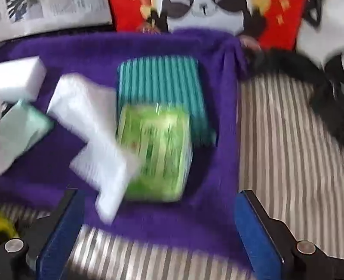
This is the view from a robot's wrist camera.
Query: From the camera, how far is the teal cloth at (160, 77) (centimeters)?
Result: About 27.4 centimeters.
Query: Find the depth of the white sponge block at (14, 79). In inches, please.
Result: About 10.9 inches.
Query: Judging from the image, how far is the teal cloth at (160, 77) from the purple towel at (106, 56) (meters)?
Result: About 0.090 meters.
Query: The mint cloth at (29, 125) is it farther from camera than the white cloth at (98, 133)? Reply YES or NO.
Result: YES.
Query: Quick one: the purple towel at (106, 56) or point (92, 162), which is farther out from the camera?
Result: The purple towel at (106, 56).
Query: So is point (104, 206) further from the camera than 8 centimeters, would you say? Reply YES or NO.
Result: YES.
